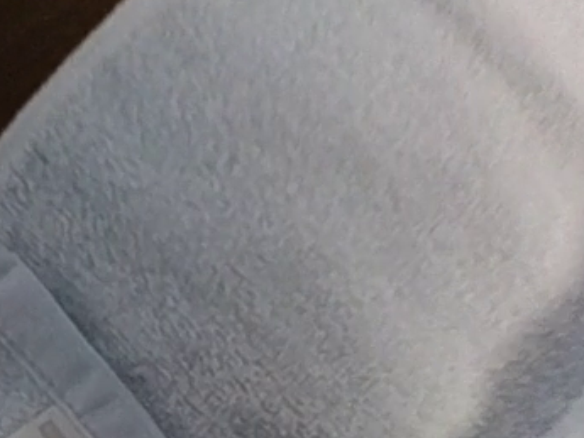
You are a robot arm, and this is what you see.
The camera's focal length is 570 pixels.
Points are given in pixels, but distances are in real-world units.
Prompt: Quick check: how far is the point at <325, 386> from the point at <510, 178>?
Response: 6.2 centimetres

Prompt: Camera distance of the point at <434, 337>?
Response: 12.2 centimetres

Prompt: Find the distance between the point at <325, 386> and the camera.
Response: 12.1 centimetres

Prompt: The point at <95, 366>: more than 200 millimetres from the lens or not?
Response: No

